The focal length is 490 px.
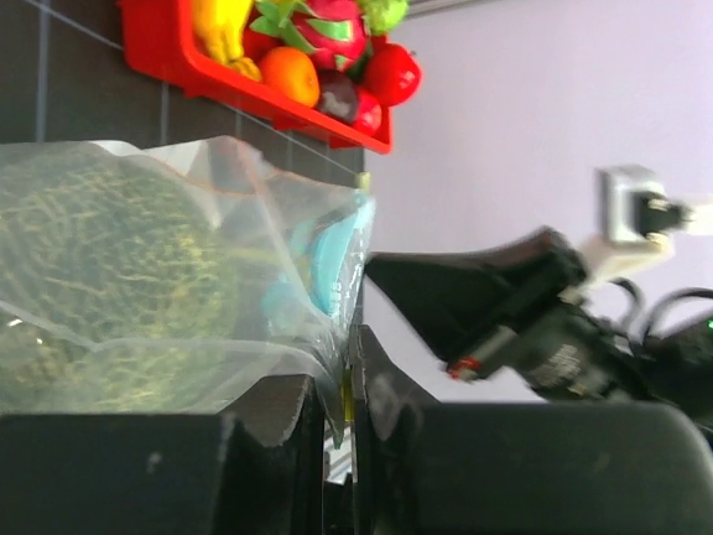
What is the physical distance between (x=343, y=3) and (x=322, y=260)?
0.509 m

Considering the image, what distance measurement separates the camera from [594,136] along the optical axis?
2.465 ft

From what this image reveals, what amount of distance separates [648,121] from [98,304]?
795mm

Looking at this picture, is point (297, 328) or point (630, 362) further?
point (630, 362)

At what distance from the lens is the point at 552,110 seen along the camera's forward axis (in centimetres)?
77.6

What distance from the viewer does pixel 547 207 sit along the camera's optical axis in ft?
2.542

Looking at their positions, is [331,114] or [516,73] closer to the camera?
[331,114]

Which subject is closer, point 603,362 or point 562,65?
point 603,362

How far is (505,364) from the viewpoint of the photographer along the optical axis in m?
0.291

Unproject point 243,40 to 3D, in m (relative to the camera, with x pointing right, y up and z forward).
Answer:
(-0.121, 0.243, 0.518)

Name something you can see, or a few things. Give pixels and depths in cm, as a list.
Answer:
- melon [89, 273]: 17.7 cm

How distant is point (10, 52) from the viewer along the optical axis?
307 millimetres

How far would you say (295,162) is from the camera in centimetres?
63.0

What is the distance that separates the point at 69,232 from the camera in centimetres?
18.7

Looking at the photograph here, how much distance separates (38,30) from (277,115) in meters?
0.243

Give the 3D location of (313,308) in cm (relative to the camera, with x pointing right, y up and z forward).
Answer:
(-1.2, -1.2, 14.0)

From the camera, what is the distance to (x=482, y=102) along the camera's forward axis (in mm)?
819
